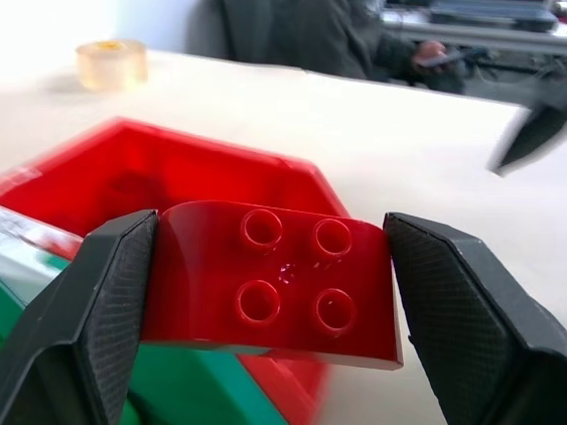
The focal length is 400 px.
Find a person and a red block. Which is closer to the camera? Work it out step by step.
Person: at (345, 19), depth ≈ 89.4 cm
Red block: at (274, 280), depth ≈ 8.5 cm
Comparison: 8.5 < 89.4
Closer to the camera: red block
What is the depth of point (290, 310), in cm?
8.3
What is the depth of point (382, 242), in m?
0.095
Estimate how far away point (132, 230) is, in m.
0.084
